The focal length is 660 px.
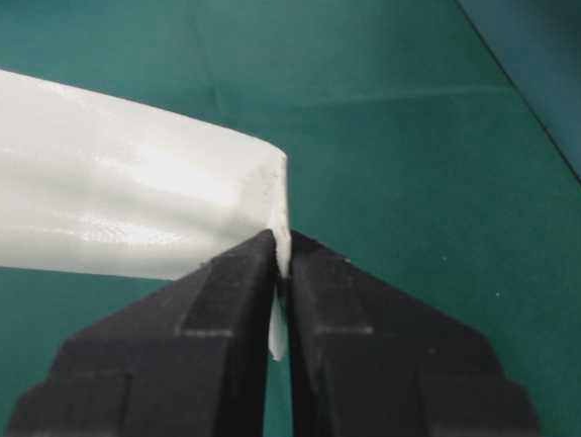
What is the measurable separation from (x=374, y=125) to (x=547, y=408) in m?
0.203

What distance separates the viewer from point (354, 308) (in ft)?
0.311

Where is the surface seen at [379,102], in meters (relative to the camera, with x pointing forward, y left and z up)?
(0.443, -0.060, 0.078)

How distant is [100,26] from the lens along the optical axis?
46.7cm

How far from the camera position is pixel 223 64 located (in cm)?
45.3

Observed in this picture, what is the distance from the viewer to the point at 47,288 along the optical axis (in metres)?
0.314

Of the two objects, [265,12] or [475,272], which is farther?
[265,12]

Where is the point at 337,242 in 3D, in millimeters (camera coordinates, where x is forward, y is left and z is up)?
(356, -26, -13)

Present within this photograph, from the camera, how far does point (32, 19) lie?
465 millimetres

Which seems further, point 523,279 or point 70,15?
point 70,15

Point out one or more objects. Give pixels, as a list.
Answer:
- strip (114,200)

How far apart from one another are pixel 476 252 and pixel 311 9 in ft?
0.817

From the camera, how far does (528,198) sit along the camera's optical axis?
0.395 meters

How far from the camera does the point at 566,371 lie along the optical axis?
1.038ft

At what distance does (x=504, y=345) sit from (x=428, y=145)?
146mm

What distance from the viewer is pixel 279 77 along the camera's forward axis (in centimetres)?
44.9

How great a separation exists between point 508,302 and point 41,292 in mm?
234
